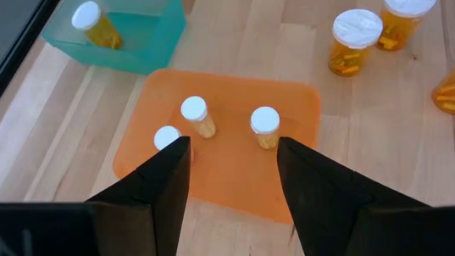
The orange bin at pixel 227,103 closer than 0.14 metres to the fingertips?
No
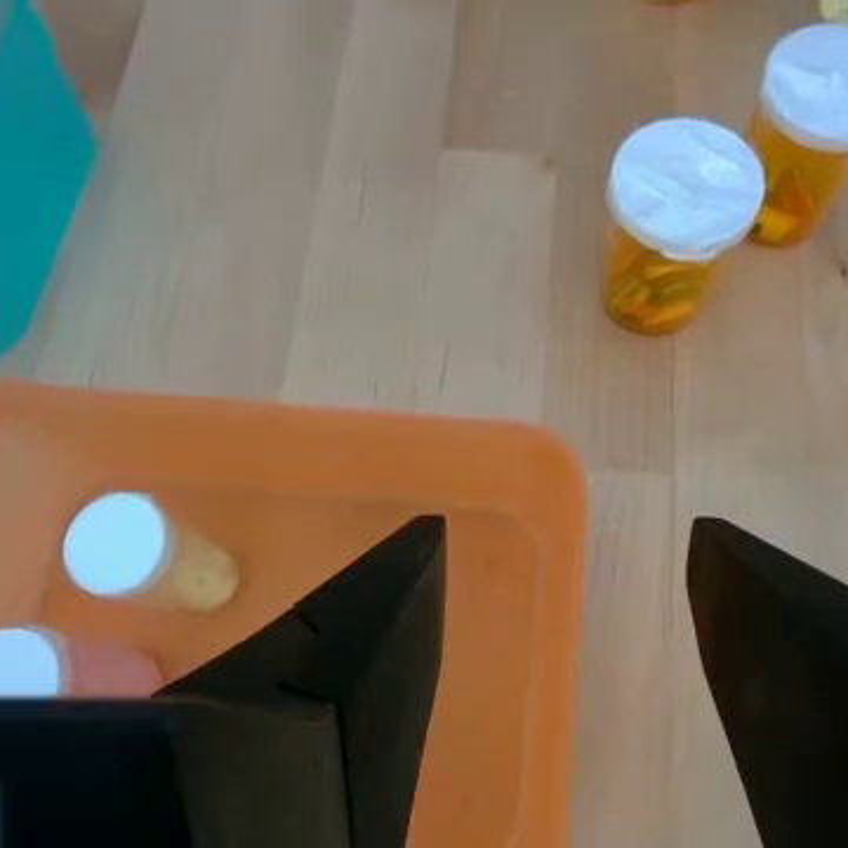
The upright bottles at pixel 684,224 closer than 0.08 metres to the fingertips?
No
